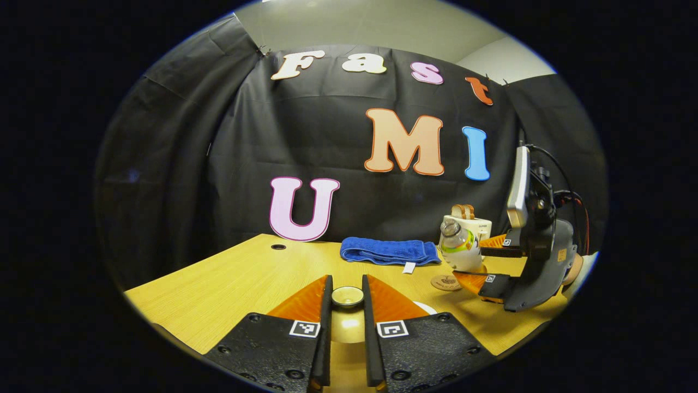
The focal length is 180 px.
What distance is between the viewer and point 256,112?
0.668 metres

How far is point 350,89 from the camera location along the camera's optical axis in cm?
66.4

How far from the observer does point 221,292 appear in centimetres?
22.3

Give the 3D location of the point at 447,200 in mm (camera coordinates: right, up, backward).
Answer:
(434, 4, -672)

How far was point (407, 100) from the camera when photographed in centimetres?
65.3

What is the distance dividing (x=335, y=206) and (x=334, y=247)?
0.190 metres

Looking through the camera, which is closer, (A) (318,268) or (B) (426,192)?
(A) (318,268)

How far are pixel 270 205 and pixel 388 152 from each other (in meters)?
0.562

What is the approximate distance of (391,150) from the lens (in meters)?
0.670

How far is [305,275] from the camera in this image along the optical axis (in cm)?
38.3

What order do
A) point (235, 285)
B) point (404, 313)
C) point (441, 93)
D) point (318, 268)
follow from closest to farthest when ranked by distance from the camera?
point (404, 313) < point (235, 285) < point (318, 268) < point (441, 93)

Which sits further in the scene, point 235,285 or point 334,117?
point 334,117

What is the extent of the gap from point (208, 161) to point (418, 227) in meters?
0.950

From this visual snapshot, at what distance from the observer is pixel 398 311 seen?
0.087m

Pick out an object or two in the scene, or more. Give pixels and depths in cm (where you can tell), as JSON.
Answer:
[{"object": "coaster", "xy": [446, 282], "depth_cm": 33.9}, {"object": "teacup lid", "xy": [347, 296]}]

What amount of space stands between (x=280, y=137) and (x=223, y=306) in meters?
0.749

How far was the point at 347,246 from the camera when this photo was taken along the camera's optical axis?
559mm

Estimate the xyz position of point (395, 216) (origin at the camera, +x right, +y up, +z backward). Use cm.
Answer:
(19.6, -7.3, -69.9)
